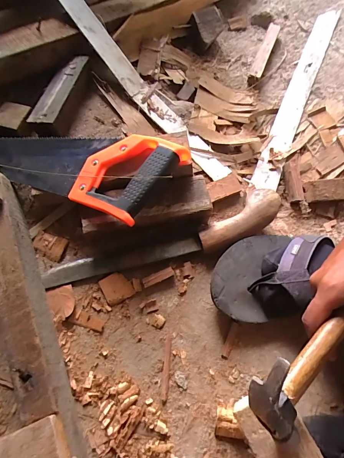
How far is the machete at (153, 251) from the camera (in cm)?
40.1
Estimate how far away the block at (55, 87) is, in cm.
48.9
